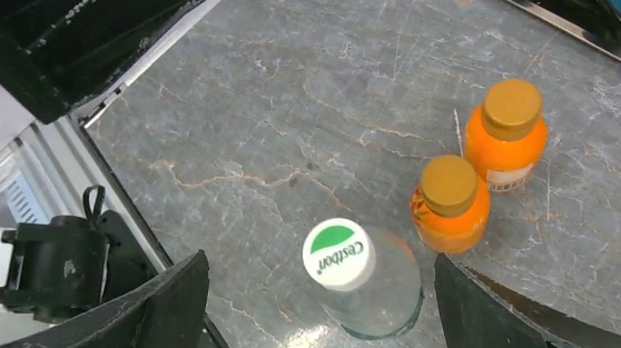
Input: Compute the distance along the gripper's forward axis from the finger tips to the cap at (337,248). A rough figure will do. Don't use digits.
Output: three centimetres
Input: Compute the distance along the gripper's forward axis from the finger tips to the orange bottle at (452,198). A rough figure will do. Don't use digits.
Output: twelve centimetres
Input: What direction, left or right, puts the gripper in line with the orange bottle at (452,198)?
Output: right
